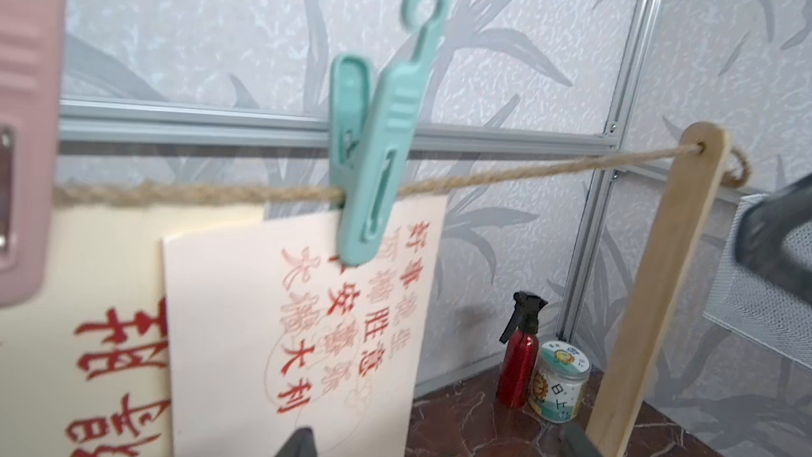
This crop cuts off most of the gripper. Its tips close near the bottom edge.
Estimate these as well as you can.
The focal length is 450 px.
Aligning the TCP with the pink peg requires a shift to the left.
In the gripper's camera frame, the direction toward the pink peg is up.
